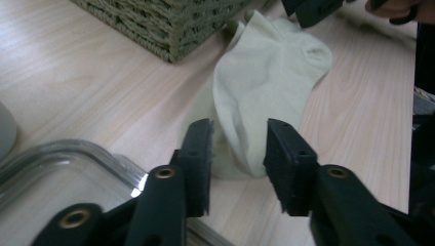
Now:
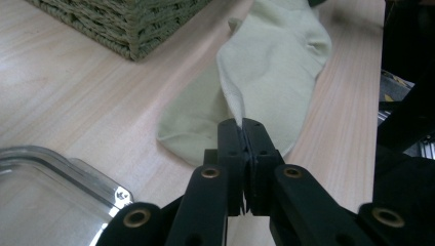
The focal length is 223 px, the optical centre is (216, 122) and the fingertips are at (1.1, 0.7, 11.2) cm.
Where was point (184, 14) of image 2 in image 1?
[219, 20]
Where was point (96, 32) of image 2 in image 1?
[139, 34]
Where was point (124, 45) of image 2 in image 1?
[164, 48]
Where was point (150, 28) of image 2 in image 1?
[189, 32]
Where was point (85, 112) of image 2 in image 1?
[127, 110]
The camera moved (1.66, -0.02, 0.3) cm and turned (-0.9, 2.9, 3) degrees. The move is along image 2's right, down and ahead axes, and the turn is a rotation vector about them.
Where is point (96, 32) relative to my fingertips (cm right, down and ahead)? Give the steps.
In image 1: (139, 34)
Lens distortion: small
Without the rotation = (139, 34) rotated by (0.9, -2.9, -3) degrees = (121, 33)
Shift in x = 121 - 96 = 25 px
Pixels from centre = 121 - 216 = -95 px
Depth = (focal length * move right - pixels from centre * move ahead) / shift = (223 * 1.66 - (-95) * 0.3) / 25 = (370.18 - (-28.5)) / 25 = 398.68 / 25 = 15.9 cm
Right of the camera = (x - centre x) * depth / focal length = (96 - 216) * 15.9 / 223 = -8.6 cm
Down from the camera = (y - centre y) * depth / focal length = (32 - 122) * 15.9 / 223 = -6.4 cm
Offset = (right, down, depth) - fingertips = (-8.6, -6.4, 15.9) - (1.1, 0.7, 11.2) = (-9.7, -7.1, 4.7) cm
Between the fingers? no
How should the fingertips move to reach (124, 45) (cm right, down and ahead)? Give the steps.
In image 1: (164, 48)
Lens distortion: small
Without the rotation = (164, 48) rotated by (0.9, -2.9, -3) degrees = (148, 46)
Shift in x = 148 - 124 = 24 px
Pixels from centre = 148 - 216 = -68 px
Depth = (focal length * move right - pixels from centre * move ahead) / shift = (223 * 1.66 - (-68) * 0.3) / 24 = (370.18 - (-20.4)) / 24 = 390.58 / 24 = 16.3 cm
Right of the camera = (x - centre x) * depth / focal length = (124 - 216) * 16.3 / 223 = -6.7 cm
Down from the camera = (y - centre y) * depth / focal length = (45 - 122) * 16.3 / 223 = -5.6 cm
Offset = (right, down, depth) - fingertips = (-6.7, -5.6, 16.3) - (1.1, 0.7, 11.2) = (-7.8, -6.3, 5.1) cm
Between the fingers? no
